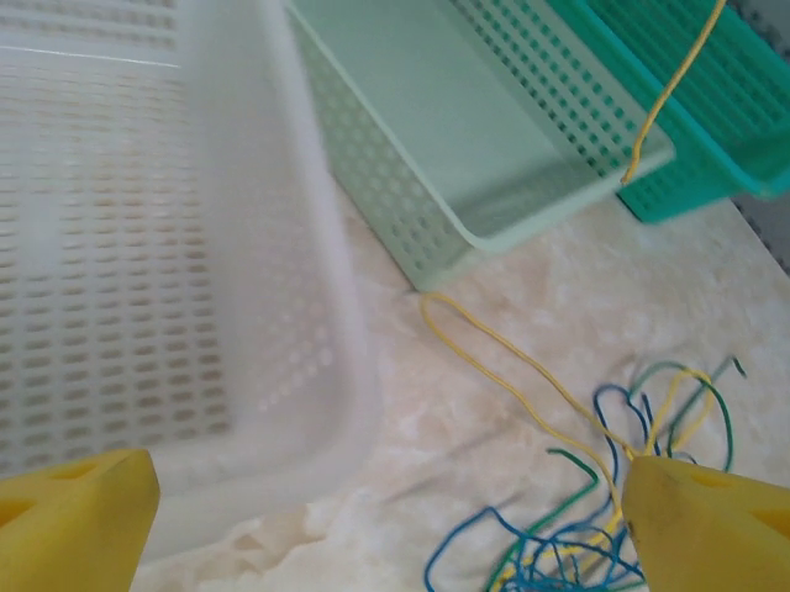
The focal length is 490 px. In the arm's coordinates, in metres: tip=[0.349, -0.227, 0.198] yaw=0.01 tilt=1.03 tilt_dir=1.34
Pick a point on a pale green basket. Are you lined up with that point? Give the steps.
Pale green basket: pixel (475, 123)
Going straight down, the gripper lands at: (251, 539)
Gap right in the picture ~ 0.148 m
Gap up in the picture ~ 0.349 m
Picture right, in the arm's axes = (cos(yaw), sin(yaw)) = (cos(0.01), sin(0.01)) = (1.000, 0.010)
Picture up, in the arm's axes = (-sin(yaw), cos(yaw)) = (-0.010, 1.000)
Move = gap right * picture right + gap up * picture up = 0.148 * (1.000, 0.010) + 0.349 * (-0.010, 1.000) = (0.145, 0.350) m
New position = tip + move = (0.349, -0.227) + (0.145, 0.350) = (0.494, 0.123) m
Length of the move = sqrt(0.145**2 + 0.350**2) = 0.379 m
Lined up (within 0.02 m)? 0.379 >= 0.02, so no
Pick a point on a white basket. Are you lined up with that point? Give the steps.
White basket: pixel (179, 317)
Going straight down, the gripper lands at: (251, 539)
Gap right in the picture ~ -0.057 m
Gap up in the picture ~ 0.111 m
Picture right, in the arm's axes = (cos(yaw), sin(yaw)) = (cos(0.01), sin(0.01)) = (1.000, 0.010)
Picture up, in the arm's axes = (-sin(yaw), cos(yaw)) = (-0.010, 1.000)
Move = gap right * picture right + gap up * picture up = -0.057 * (1.000, 0.010) + 0.111 * (-0.010, 1.000) = (-0.058, 0.110) m
New position = tip + move = (0.349, -0.227) + (-0.058, 0.110) = (0.291, -0.117) m
Length of the move = sqrt((-0.058)**2 + 0.110**2) = 0.124 m
Lined up (within 0.02 m)? 0.124 >= 0.02, so no
